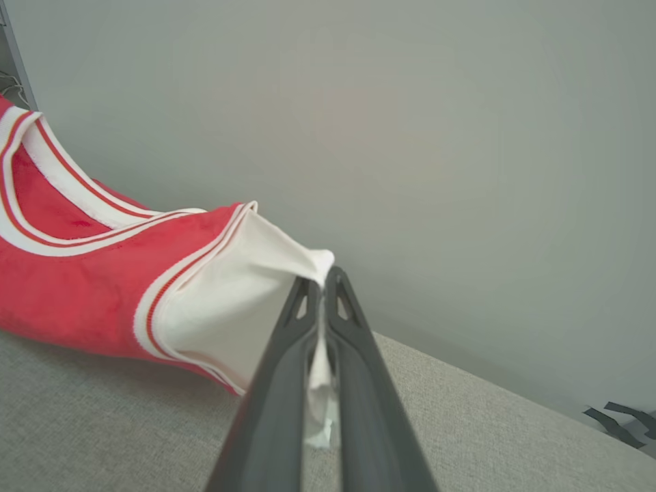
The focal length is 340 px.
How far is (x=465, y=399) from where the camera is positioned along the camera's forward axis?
0.919ft

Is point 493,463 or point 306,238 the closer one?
point 493,463

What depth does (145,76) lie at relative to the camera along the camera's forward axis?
17.46 inches

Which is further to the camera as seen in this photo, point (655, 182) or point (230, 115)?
point (230, 115)

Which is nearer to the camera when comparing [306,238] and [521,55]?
[521,55]

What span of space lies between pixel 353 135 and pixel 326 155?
0.044 m

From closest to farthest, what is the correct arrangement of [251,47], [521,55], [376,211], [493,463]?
1. [493,463]
2. [521,55]
3. [251,47]
4. [376,211]

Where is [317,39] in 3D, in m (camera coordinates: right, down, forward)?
(-0.011, -0.211, 0.338)

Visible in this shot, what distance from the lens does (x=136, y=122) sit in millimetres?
500

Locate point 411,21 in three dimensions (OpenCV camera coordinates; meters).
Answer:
(0.076, -0.205, 0.305)

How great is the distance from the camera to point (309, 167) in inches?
17.04

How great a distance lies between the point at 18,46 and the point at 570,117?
0.789m

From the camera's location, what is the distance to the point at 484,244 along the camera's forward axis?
0.420 meters

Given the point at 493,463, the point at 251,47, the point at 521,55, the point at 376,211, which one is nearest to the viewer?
the point at 493,463

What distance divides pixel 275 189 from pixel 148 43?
0.810 feet

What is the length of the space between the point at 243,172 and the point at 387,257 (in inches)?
9.35

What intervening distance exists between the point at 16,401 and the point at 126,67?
441 mm

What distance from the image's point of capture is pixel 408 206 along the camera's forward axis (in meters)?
0.422

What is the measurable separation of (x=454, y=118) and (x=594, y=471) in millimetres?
325

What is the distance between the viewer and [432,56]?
0.316 meters

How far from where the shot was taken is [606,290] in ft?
1.316

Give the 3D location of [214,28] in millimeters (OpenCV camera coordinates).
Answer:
(-129, -247, 368)

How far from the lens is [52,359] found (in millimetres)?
211
